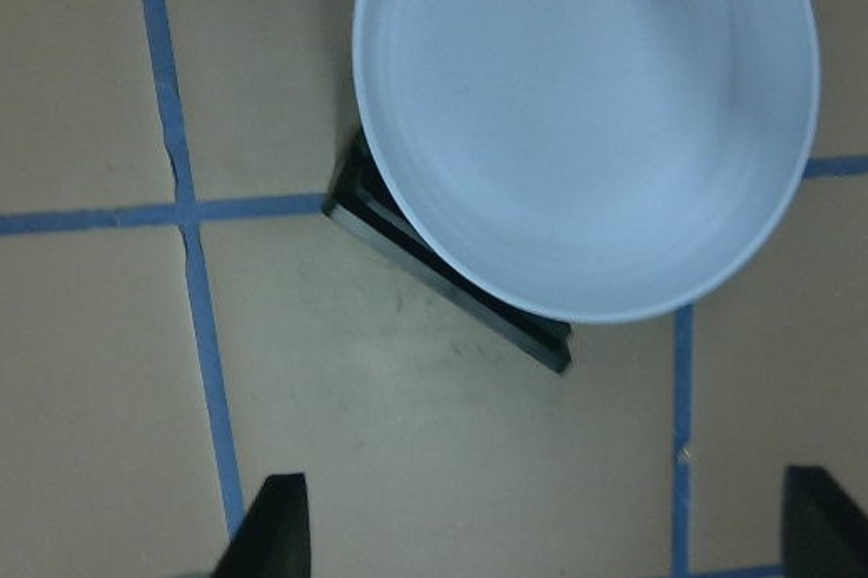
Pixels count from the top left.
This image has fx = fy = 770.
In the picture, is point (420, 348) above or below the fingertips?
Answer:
Point (420, 348) appears above the fingertips in the picture.
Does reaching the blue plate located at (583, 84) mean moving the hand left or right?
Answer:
Right, that's it.
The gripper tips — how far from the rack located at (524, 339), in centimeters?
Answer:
About 15.4 cm from the rack located at (524, 339).
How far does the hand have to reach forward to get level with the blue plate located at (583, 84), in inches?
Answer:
About 7.8 in.
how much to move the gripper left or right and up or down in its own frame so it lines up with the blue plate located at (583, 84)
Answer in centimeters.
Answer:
Shift 3.3 cm right and 9.3 cm up.
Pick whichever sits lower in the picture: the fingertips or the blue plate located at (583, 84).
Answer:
The fingertips are lower in the picture.
